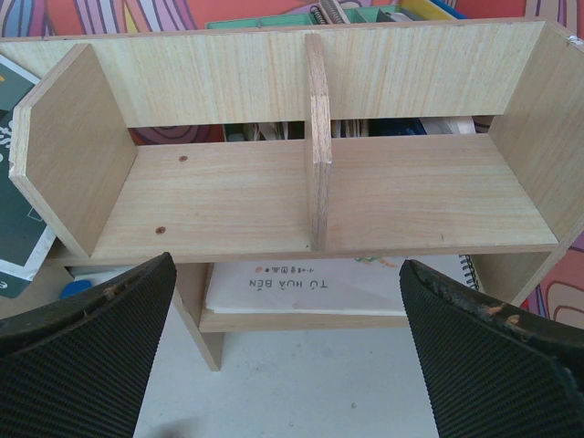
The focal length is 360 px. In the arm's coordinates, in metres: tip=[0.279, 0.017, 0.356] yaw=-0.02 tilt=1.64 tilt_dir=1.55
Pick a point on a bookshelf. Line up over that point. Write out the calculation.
Bookshelf: pixel (497, 195)
Spot straight below the gripper: (296, 365)
Offset right in the picture ≈ 0.176 m
Offset up in the picture ≈ 0.144 m
Picture right, in the arm's axes = (cos(yaw), sin(yaw)) = (cos(-0.02), sin(-0.02)) = (1.000, -0.020)
Picture up, in the arm's axes = (-sin(yaw), cos(yaw)) = (0.020, 1.000)
Move = offset right · picture right + offset up · picture up = 0.176 · (1.000, -0.020) + 0.144 · (0.020, 1.000) = (0.179, 0.140) m
Target = tip + move = (0.279, 0.017) + (0.179, 0.140) = (0.458, 0.157) m
Length of the move = √(0.179² + 0.140²) = 0.227 m
Lined up to begin with (within 0.02 m)? 0.227 ≥ 0.02, so no
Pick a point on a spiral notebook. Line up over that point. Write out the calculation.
Spiral notebook: pixel (339, 286)
Spot straight below the gripper: (296, 365)
Offset right in the picture ≈ 0.042 m
Offset up in the picture ≈ 0.126 m
Picture right, in the arm's axes = (cos(yaw), sin(yaw)) = (cos(-0.02), sin(-0.02)) = (1.000, -0.020)
Picture up, in the arm's axes = (-sin(yaw), cos(yaw)) = (0.020, 1.000)
Move = offset right · picture right + offset up · picture up = 0.042 · (1.000, -0.020) + 0.126 · (0.020, 1.000) = (0.045, 0.125) m
Target = tip + move = (0.279, 0.017) + (0.045, 0.125) = (0.324, 0.142) m
Length of the move = √(0.045² + 0.125²) = 0.133 m
Lined up to begin with (within 0.02 m)? 0.133 ≥ 0.02, so no
